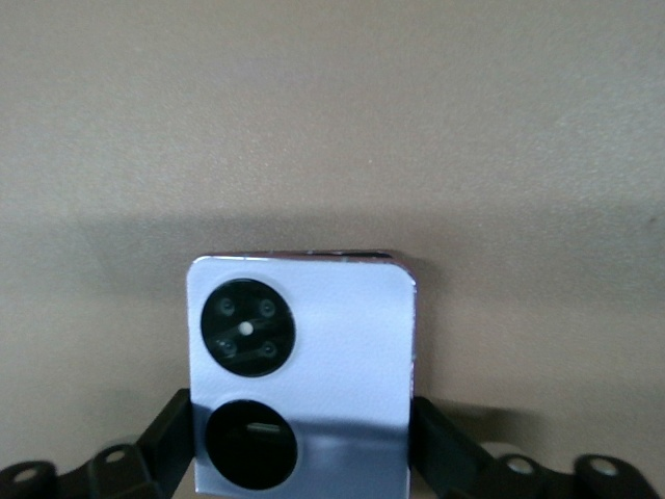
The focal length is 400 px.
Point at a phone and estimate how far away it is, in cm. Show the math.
Pixel: (301, 337)
Opposite edges: (190, 375), (411, 375)
Size in pixels = 411 - 190 = 221 px
Real size: about 7.1 cm
Distance from the camera = focal length * real size / size in pixels = 400 * 7.1 / 221 = 12.9 cm
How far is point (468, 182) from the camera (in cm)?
12.9
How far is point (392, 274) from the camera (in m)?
0.116
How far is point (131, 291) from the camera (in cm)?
15.4
